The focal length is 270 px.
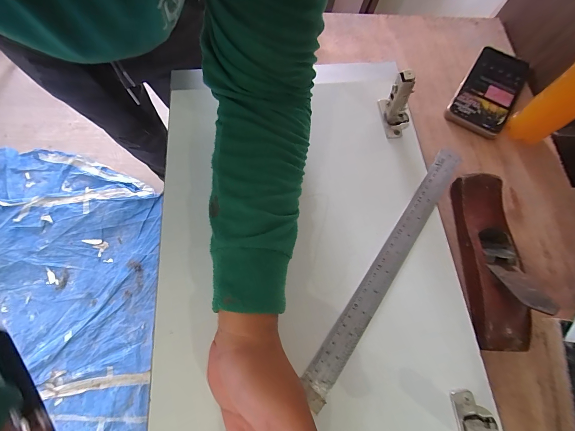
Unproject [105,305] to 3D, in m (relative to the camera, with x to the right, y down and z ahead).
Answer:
(-0.658, 0.328, 0.989)

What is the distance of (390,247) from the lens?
304mm

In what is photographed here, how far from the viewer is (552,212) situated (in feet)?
1.152

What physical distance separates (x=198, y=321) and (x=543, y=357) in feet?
1.202

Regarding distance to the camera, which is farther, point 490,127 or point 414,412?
point 490,127

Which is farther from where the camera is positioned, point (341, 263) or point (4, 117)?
point (4, 117)

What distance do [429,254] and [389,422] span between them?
0.170 metres

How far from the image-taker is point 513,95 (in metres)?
0.400

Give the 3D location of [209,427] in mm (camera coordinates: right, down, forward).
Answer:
(-70, 191, 245)

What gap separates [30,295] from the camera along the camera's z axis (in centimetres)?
98.5

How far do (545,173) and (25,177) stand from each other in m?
1.614

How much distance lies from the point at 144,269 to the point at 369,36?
1.020 m

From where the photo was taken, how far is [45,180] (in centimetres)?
112.8

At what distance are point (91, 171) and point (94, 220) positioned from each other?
0.221 metres

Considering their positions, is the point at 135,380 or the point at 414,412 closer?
the point at 414,412

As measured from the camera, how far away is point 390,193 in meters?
0.318

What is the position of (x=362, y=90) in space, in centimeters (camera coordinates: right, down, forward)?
(10.5, -17.5, 38.4)

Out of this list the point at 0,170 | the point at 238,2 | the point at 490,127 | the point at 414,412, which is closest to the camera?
the point at 238,2

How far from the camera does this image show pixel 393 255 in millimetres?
299

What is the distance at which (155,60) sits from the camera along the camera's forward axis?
19.76 inches

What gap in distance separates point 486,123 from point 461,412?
35.8 centimetres

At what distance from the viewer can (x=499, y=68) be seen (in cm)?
42.6

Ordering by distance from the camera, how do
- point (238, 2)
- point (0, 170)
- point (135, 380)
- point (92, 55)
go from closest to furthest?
point (238, 2) < point (92, 55) < point (135, 380) < point (0, 170)
